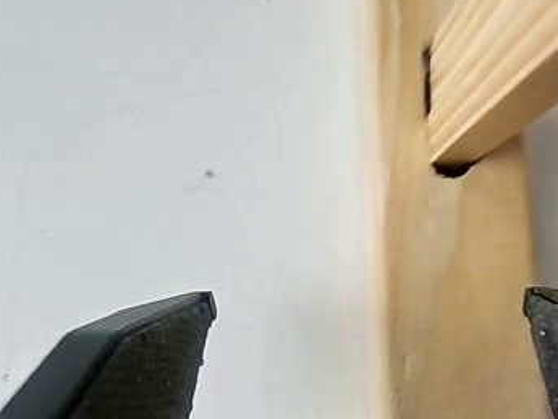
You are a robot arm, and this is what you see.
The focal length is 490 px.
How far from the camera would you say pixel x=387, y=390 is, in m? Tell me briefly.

Seen from the camera, pixel x=387, y=390 lies at a depth of 0.099 m.

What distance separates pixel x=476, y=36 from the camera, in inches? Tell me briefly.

In camera coordinates, pixel x=476, y=36 has a depth of 3.8 in.

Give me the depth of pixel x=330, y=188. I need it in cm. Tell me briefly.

Pixel x=330, y=188 appears at a camera distance of 12.6 cm.

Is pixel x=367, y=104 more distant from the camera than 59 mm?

Yes.

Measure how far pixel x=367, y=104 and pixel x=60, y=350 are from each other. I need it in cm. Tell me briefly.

The real-world distance between pixel x=367, y=104 and pixel x=60, y=350 is approximately 8.5 cm.

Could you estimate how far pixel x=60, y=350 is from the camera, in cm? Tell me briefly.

The distance from the camera to pixel x=60, y=350 is 7.2 cm.

